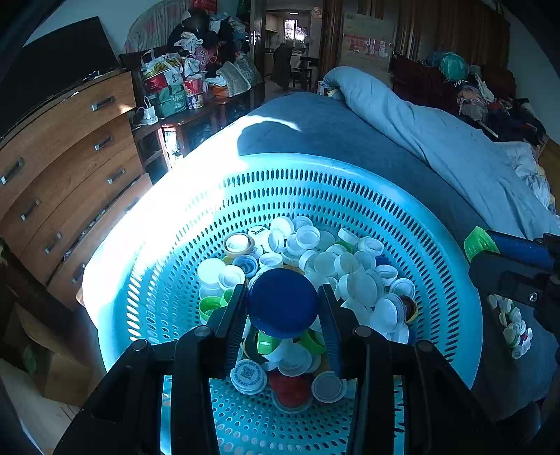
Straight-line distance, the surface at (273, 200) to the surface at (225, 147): 0.319 metres.
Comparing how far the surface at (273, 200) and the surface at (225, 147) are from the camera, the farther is the surface at (225, 147).
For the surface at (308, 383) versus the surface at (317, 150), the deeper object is the surface at (317, 150).
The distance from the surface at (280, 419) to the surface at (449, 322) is 0.182 metres.
